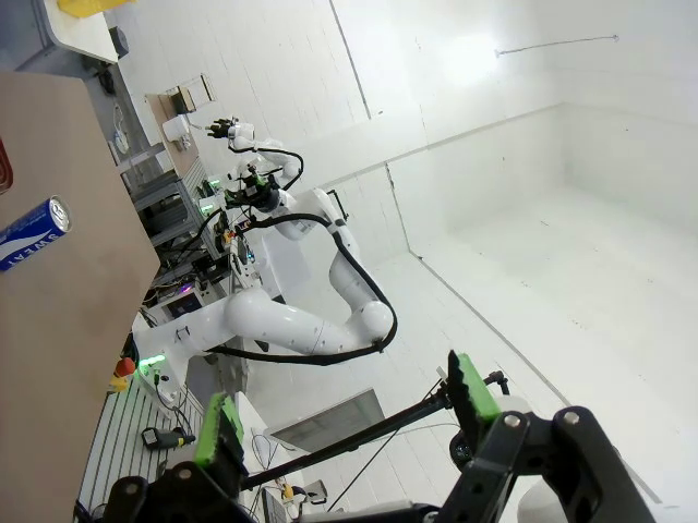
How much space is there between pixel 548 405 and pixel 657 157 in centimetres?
265.9

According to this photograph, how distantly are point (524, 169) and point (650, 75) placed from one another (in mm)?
1908

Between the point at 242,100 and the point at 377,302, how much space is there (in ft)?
10.70

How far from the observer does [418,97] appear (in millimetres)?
3646

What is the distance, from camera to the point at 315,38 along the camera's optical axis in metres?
3.25

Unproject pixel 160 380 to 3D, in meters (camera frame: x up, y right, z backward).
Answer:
(-0.274, -0.538, -0.956)

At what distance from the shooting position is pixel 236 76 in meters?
3.33

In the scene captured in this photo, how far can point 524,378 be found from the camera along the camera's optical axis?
2.49m

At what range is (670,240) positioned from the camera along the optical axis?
2.89 meters

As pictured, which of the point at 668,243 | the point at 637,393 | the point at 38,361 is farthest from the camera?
the point at 668,243

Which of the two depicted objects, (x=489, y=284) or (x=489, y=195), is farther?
(x=489, y=195)

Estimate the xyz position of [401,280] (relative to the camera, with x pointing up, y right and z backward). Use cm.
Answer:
(-0.1, 44.5, -400.9)

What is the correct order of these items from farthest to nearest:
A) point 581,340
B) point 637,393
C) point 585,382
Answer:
point 581,340 > point 585,382 > point 637,393

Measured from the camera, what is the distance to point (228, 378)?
3.58 m

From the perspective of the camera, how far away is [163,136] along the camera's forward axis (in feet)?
6.67

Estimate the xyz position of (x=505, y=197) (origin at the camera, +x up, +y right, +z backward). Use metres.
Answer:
(0.966, 1.715, -4.305)

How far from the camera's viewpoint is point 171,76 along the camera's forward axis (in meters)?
3.25

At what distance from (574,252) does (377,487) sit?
2721mm

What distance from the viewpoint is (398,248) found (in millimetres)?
4453

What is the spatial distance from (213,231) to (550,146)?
149.06 inches

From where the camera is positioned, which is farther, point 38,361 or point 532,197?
point 532,197

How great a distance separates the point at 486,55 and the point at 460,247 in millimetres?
2113
